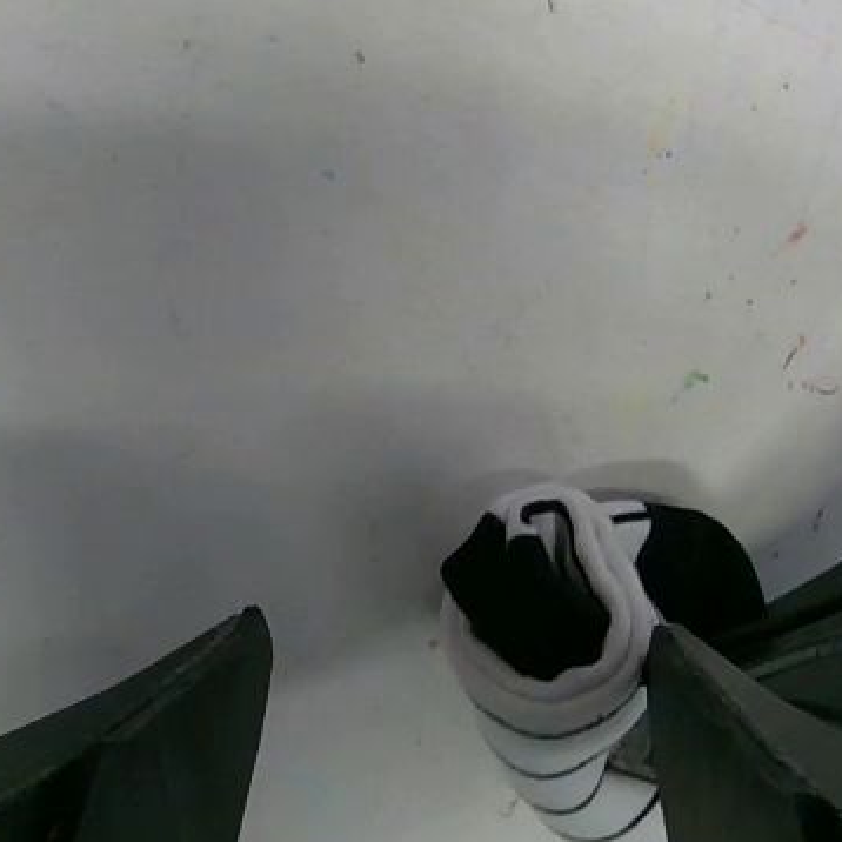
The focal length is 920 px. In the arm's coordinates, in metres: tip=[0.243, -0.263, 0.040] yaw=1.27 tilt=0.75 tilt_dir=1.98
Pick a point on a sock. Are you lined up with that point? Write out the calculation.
Sock: pixel (556, 678)
Where the gripper would land, going straight down: (368, 570)
Offset right in the image ≈ 0.017 m
Offset up in the image ≈ -0.011 m
Image right, in the arm's axes = (cos(yaw), sin(yaw)) = (cos(1.27), sin(1.27)) = (0.296, 0.955)
Image up, in the arm's axes = (-sin(yaw), cos(yaw)) = (-0.955, 0.296)
Move = offset right × image right + offset up × image up = 0.017 × (0.296, 0.955) + (-0.011) × (-0.955, 0.296) = (0.016, 0.013) m
Target = tip + move = (0.243, -0.263) + (0.016, 0.013) = (0.259, -0.250) m
Length of the move = √(0.016² + 0.013²) = 0.021 m
Lined up (within 0.02 m)? 0.021 ≥ 0.02, so no
